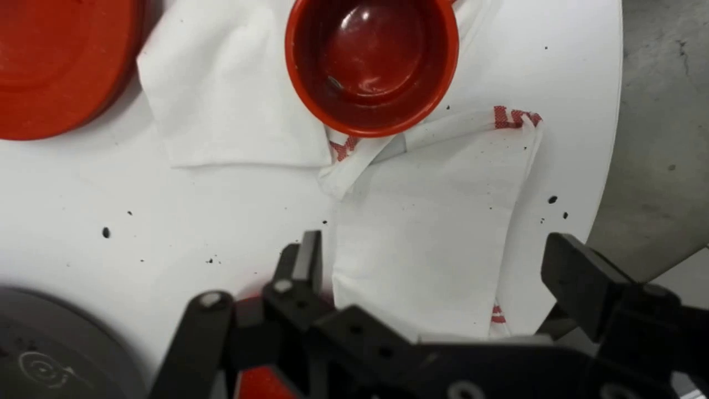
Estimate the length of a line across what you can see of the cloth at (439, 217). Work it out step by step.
Real span ~ 13.7 cm
Opposite edges: (349, 193), (506, 235)
Span in the image = sqrt((506 - 349)**2 + (235 - 193)**2) = 163 px
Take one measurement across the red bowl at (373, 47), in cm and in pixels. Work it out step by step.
Real span ~ 9.5 cm
Opposite edges: (287, 68), (455, 68)
Span in the image = 455 - 287 = 168 px
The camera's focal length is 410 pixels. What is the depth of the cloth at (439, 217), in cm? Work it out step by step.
Distance from the camera = focal length * real span / span in the image = 410 * 13.7 / 163 = 34.5 cm
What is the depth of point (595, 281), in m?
0.13
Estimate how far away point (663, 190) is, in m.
1.10
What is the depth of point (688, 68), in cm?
96.7
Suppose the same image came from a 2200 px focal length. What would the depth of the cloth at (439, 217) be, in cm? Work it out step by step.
Distance from the camera = focal length * real span / span in the image = 2200 * 13.7 / 163 = 184.9 cm
